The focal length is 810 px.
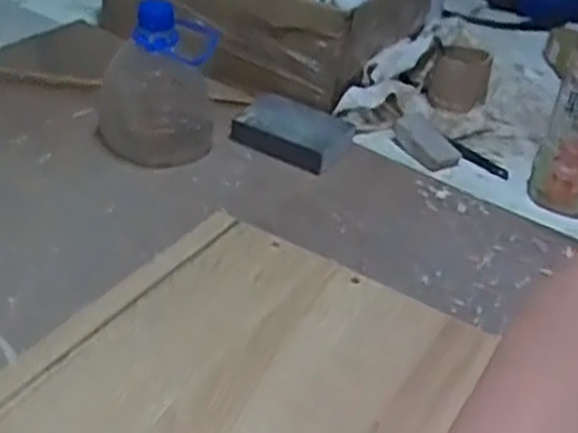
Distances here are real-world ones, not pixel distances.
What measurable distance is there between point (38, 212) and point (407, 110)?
394 mm

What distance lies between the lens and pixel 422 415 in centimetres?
45.5

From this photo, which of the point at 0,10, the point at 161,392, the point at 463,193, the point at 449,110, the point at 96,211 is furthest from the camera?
the point at 0,10

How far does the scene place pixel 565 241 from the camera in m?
0.695

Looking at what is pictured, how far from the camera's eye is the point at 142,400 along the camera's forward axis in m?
0.442

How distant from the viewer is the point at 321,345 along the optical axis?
19.47 inches

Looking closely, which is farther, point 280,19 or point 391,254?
point 280,19

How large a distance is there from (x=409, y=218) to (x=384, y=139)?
0.448 ft

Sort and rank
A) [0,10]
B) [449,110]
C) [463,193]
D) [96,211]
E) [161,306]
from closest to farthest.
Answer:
[161,306], [96,211], [463,193], [449,110], [0,10]

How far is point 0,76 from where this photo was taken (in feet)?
2.627

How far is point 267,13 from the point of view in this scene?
2.671 ft

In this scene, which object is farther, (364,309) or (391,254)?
(391,254)

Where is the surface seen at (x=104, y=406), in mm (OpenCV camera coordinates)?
(-100, 103, 432)

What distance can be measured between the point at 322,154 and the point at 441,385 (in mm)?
314

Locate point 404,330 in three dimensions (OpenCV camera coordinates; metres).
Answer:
(0.073, 0.072, 0.514)

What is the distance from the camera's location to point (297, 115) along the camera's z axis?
769 millimetres

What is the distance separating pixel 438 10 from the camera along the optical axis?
1.114 meters

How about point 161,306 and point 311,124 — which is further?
point 311,124

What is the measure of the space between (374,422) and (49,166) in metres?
0.402

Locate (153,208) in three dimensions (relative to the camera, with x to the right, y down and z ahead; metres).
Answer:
(-0.112, -0.007, 0.660)

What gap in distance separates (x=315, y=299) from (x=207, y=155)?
0.235 m

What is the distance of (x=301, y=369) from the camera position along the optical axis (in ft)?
1.562

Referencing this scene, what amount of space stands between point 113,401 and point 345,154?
15.38 inches
